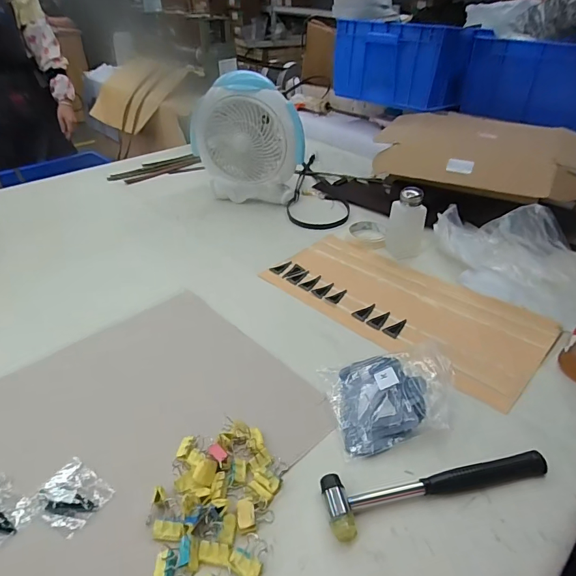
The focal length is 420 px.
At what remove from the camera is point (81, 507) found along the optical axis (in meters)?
0.422

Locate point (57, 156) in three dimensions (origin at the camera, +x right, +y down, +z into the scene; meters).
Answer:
(-1.026, -0.583, 1.860)

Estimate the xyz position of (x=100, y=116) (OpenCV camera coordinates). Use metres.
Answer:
(-0.758, -0.692, 1.695)

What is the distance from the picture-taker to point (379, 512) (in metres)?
0.418

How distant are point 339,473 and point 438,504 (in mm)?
102

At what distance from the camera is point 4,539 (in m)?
0.399

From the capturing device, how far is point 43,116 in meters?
1.758

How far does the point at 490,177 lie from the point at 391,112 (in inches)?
20.88

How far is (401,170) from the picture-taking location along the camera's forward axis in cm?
97.8

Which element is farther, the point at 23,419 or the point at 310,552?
the point at 23,419

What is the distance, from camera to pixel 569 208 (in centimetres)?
87.7

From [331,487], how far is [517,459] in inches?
8.04

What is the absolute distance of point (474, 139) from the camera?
0.974m

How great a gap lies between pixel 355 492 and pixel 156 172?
0.962m

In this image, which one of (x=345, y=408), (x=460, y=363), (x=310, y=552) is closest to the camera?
(x=310, y=552)

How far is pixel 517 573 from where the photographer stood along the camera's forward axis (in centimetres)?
37.5

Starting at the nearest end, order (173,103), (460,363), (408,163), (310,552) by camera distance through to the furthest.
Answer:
(310,552) → (460,363) → (408,163) → (173,103)

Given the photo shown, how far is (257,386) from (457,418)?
9.77 inches

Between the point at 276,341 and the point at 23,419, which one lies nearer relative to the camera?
the point at 23,419

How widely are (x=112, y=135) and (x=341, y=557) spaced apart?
197.1 centimetres

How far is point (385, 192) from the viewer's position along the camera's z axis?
103.0cm

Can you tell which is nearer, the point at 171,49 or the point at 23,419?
the point at 23,419

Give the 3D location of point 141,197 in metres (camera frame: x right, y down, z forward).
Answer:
(-0.357, -0.219, 1.017)
